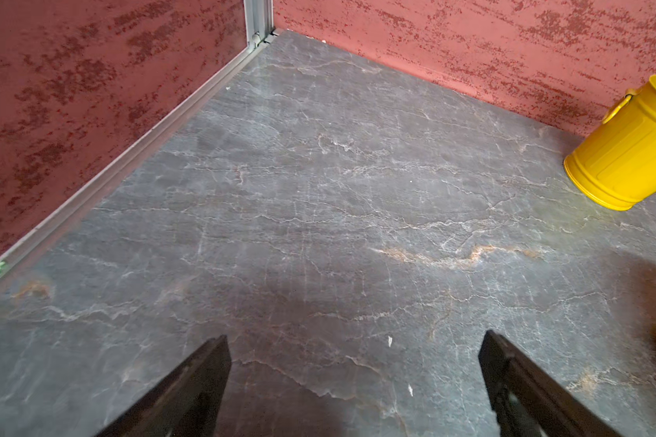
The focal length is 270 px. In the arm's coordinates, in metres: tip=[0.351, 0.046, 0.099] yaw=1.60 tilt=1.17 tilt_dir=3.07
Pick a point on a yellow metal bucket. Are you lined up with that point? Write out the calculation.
Yellow metal bucket: pixel (641, 149)
Where the gripper would land if lowered vertically: (323, 384)
Offset right in the image ≈ 0.316 m
Offset up in the image ≈ 0.194 m
Image right, in the arm's axes = (cos(yaw), sin(yaw)) = (cos(1.60), sin(1.60)) = (-0.029, 1.000)
Image up, in the arm's axes = (-sin(yaw), cos(yaw)) = (-1.000, -0.029)
Move = offset right × image right + offset up × image up = 0.316 × (-0.029, 1.000) + 0.194 × (-1.000, -0.029) = (-0.203, 0.310) m
New position = tip + move = (0.351, 0.046) + (-0.203, 0.310) = (0.148, 0.356) m
Length of the move = √((-0.203)² + 0.310²) = 0.371 m
Lined up (within 0.02 m)? 0.371 ≥ 0.02, so no
